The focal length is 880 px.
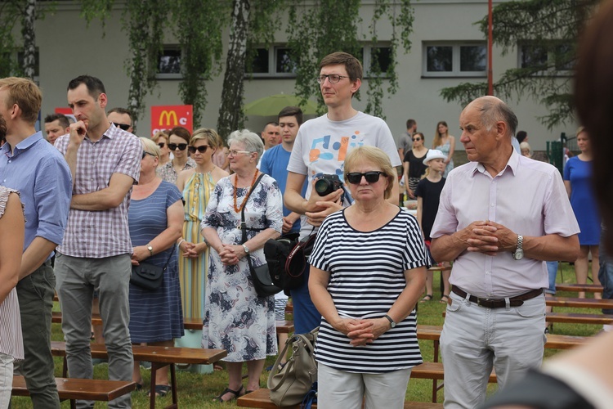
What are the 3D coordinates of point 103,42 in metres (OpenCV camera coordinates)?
(-6.82, -5.42, 29.69)

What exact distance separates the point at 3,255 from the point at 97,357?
113 inches

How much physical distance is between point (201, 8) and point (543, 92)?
10.6 meters

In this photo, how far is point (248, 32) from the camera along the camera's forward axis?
76.5ft

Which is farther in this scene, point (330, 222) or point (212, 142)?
point (212, 142)

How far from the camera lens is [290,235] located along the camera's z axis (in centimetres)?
581

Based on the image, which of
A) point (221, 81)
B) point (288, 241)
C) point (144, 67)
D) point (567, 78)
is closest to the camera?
point (567, 78)

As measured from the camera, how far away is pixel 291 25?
26.0 metres

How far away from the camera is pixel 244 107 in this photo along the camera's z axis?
25984 millimetres

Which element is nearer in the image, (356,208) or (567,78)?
(567,78)

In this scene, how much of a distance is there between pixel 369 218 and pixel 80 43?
26789 millimetres

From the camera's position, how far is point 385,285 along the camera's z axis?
15.6 ft

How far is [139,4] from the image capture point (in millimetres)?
23078

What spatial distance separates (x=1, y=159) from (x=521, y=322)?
3.10 m

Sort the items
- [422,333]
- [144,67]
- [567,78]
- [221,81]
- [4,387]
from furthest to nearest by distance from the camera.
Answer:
[221,81], [144,67], [422,333], [4,387], [567,78]

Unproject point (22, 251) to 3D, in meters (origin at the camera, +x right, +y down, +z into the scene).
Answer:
(-1.44, 0.24, 4.47)

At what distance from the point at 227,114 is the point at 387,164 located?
16.8 metres

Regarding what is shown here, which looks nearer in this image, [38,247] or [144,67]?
[38,247]

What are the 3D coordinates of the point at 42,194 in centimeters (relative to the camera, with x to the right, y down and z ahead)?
(-149, -6, 500)

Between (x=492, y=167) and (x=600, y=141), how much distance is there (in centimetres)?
370

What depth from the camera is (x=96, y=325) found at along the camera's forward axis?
8.48 metres

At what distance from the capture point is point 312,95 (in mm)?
26703

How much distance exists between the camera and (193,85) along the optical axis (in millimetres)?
25906
